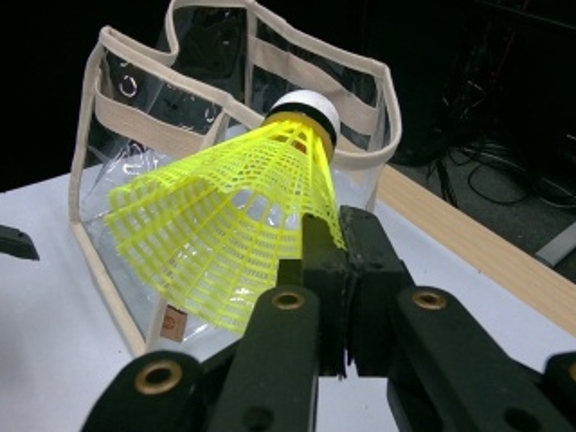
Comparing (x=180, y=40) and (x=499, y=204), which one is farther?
(x=499, y=204)

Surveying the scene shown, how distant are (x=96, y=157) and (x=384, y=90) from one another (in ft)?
0.960

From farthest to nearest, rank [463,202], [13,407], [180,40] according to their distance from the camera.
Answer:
[463,202], [180,40], [13,407]

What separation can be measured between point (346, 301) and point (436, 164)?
174.6 centimetres

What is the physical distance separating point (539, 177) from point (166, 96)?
1.762 m

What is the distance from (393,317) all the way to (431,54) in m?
1.614

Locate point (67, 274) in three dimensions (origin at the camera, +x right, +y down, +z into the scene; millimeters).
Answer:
(-210, 56, 381)

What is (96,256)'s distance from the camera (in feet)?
1.280

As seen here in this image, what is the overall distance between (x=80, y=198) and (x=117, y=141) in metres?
0.079

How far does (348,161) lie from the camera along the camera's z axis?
0.659 ft

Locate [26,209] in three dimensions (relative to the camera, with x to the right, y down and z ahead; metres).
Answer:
(-0.292, -0.007, 0.447)

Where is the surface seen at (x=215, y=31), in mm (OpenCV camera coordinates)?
(-74, -189, 401)

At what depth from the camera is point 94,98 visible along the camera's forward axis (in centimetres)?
32.3

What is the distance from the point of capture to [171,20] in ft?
1.177

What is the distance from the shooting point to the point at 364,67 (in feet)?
0.933

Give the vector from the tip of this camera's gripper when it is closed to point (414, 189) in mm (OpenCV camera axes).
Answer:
(166, -43, 433)

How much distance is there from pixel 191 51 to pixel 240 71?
5.3cm

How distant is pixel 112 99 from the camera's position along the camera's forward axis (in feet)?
0.998

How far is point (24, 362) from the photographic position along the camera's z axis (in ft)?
1.030

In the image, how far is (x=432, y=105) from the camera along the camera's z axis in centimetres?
155.7

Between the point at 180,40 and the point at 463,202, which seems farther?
the point at 463,202

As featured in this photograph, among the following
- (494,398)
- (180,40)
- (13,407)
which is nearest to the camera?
(494,398)

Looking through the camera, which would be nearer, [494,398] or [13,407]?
[494,398]

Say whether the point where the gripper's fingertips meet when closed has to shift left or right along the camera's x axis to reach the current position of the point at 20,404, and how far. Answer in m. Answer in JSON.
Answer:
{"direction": "left", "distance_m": 0.207}

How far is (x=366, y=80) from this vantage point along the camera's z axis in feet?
0.977

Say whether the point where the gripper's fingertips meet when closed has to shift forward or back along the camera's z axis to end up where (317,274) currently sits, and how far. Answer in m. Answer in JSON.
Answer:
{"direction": "back", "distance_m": 0.032}

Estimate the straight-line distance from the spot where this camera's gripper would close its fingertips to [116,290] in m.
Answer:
0.304
